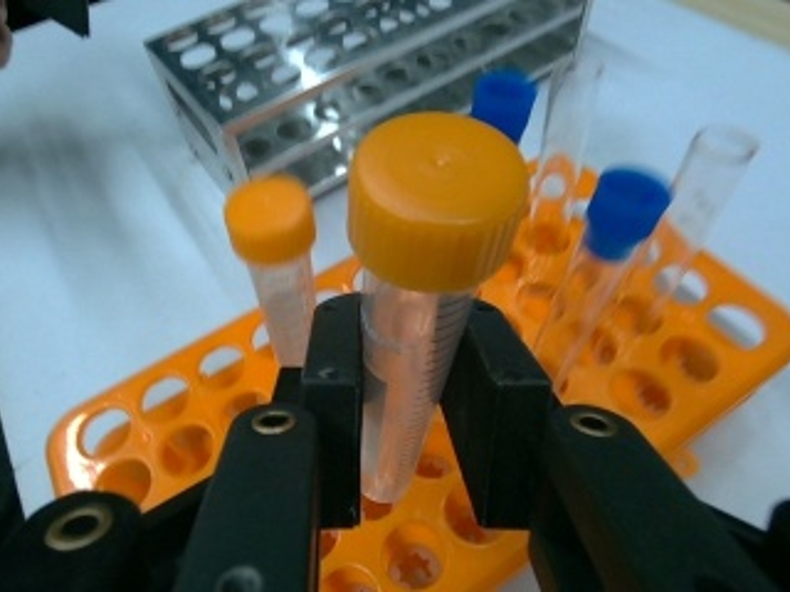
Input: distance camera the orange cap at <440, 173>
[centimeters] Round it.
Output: 6cm.
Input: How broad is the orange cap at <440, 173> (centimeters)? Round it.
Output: 2cm.
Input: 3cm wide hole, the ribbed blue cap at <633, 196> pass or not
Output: Yep.
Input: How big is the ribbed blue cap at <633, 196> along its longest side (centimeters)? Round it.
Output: 2cm.
